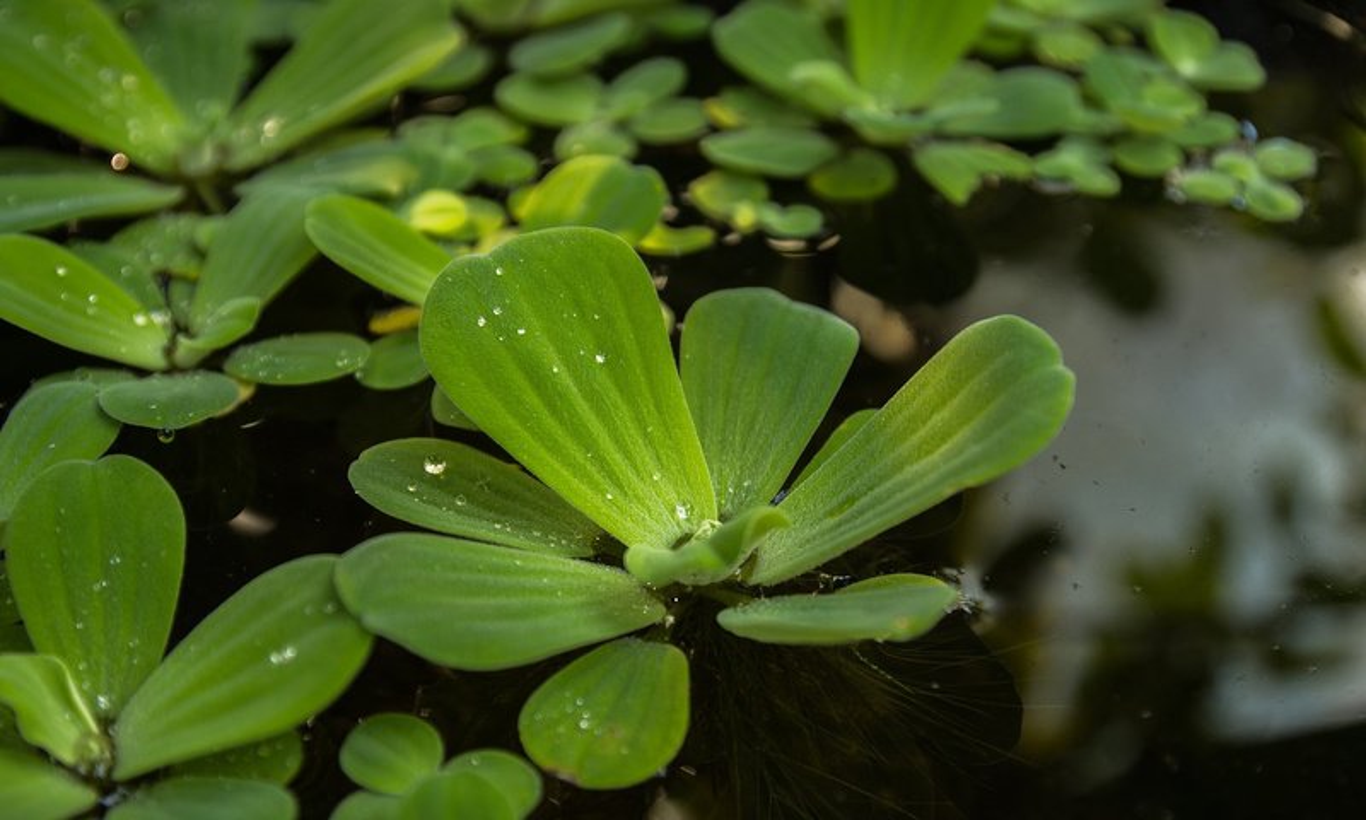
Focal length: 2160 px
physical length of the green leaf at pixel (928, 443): 2 in
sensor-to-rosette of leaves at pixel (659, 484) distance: 13 in
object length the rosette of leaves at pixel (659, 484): 5 in
